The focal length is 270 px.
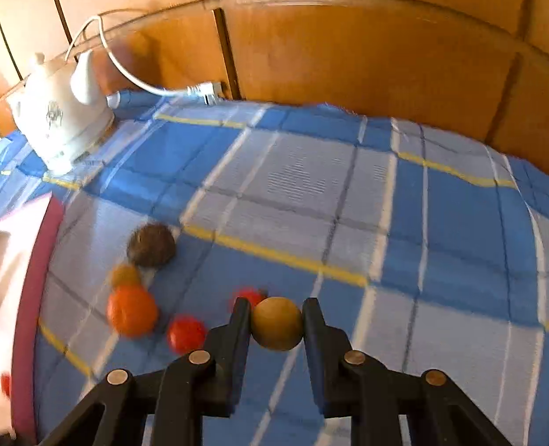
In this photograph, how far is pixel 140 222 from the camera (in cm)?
24.4

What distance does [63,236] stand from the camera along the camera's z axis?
23.9 cm

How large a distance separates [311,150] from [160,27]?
316 mm

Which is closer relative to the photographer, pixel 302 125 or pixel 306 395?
pixel 306 395

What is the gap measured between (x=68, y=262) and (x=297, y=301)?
0.761 feet

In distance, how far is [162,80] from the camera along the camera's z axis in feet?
1.312

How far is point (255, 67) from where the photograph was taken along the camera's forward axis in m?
0.340

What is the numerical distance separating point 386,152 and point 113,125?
414 millimetres

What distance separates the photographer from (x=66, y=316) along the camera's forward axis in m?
0.184

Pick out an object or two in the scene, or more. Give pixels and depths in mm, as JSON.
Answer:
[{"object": "small yellow-brown ball fruit", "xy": [276, 324], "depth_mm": 104}, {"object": "wooden wall panels", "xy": [370, 57], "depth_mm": 273}]

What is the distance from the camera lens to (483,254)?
18.7 cm

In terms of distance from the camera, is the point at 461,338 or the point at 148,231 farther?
the point at 148,231

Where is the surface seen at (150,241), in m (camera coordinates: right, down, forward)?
(-0.101, 0.014, 0.204)

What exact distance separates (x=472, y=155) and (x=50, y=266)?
1.639 feet

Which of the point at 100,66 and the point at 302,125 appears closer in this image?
the point at 302,125

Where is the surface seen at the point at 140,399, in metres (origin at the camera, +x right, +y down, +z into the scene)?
(-0.041, 0.052, 0.061)

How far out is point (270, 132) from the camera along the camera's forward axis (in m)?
0.307

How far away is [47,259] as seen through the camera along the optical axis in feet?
0.713
